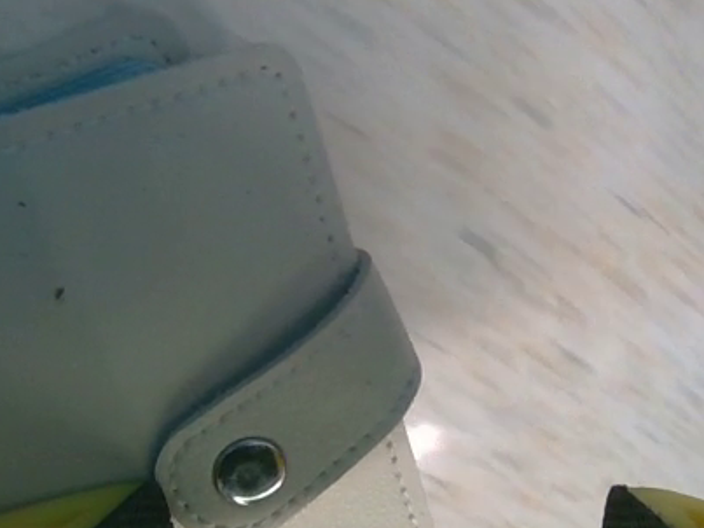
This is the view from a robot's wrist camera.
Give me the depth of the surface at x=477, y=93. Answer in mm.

about 118 mm

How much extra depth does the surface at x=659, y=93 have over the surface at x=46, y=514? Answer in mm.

about 60 mm

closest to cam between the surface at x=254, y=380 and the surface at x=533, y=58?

the surface at x=254, y=380

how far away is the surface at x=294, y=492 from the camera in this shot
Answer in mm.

about 93 mm

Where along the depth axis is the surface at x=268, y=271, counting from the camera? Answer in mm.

about 89 mm

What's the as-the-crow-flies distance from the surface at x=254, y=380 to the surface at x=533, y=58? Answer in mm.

about 78 mm

